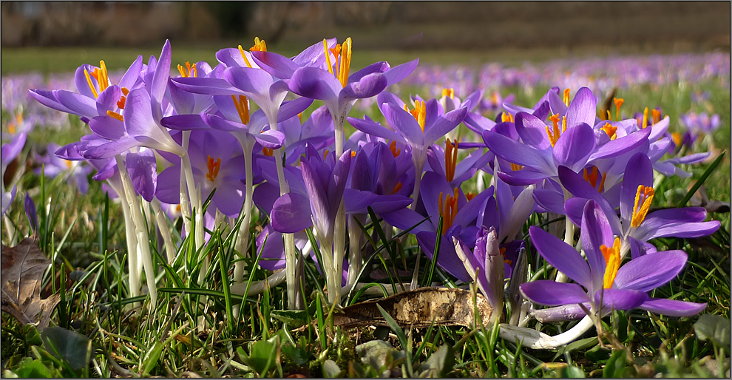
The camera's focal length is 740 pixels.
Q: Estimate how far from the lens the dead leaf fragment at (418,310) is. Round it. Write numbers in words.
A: Thirty centimetres.
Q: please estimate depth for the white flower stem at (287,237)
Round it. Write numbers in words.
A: Thirty centimetres.
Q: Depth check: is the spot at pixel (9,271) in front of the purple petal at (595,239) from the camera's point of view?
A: Nope.
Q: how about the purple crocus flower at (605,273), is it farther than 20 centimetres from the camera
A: Yep.
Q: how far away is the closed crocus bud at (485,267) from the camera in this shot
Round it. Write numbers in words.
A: Twenty-eight centimetres.
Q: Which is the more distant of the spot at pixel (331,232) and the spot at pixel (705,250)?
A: The spot at pixel (705,250).
